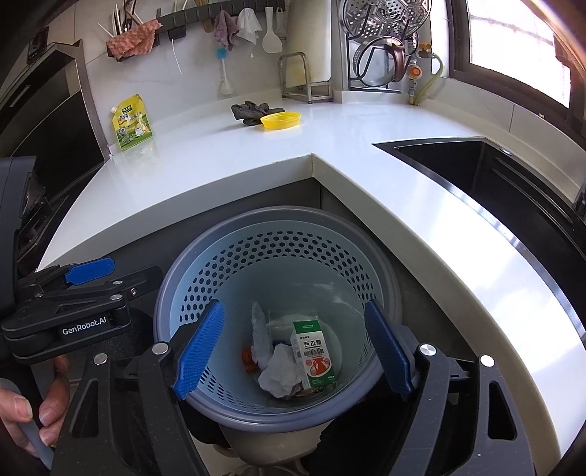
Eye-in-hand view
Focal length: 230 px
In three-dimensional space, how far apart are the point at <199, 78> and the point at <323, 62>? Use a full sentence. A straight line from the point at <199, 78> to the point at <323, 62> would be 0.422 m long.
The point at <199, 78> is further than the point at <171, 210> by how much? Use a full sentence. The depth gap between the point at <171, 210> and the farther point at <199, 78> is 0.295 m.
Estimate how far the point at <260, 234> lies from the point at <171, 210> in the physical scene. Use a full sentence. A straight line from the point at <171, 210> to the point at <260, 234> would be 0.131 m long.
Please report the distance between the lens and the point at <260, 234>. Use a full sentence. In this image, the depth of the point at <260, 234> is roughly 0.322 m.
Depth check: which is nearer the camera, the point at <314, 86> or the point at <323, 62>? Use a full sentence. Comparing the point at <314, 86> and the point at <323, 62>, the smaller distance from the camera belongs to the point at <323, 62>.
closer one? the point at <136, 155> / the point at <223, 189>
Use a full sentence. Of the point at <136, 155> and the point at <223, 189>, the lower depth value goes to the point at <223, 189>.
